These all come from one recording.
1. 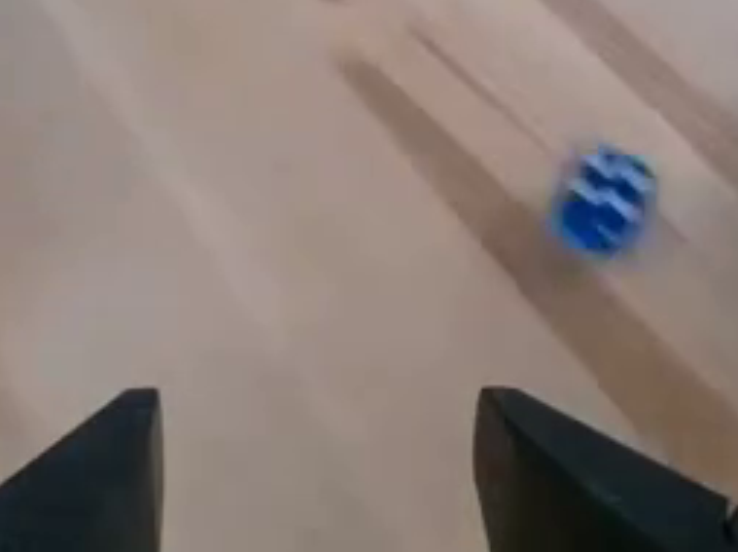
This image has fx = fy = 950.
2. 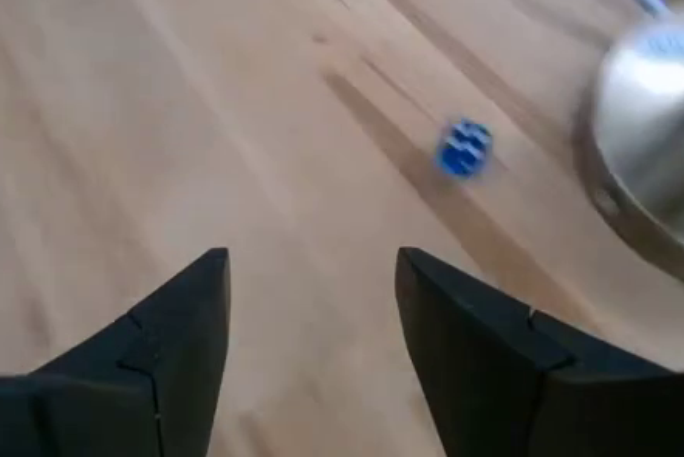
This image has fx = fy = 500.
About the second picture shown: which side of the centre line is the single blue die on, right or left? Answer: right
